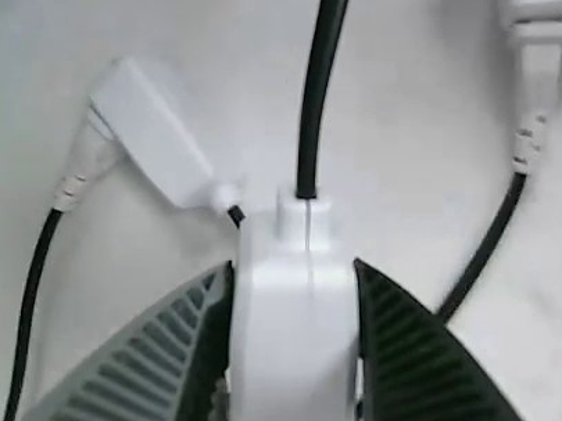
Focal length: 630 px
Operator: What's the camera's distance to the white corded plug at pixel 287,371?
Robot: About 11.0 cm
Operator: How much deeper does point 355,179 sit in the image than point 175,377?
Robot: About 7.4 cm
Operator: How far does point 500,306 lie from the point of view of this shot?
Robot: About 16.6 cm
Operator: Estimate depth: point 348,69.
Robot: About 17.0 cm
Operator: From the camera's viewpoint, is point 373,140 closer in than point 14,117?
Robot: Yep
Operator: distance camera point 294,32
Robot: About 18.1 cm
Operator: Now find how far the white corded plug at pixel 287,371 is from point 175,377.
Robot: About 2.1 cm
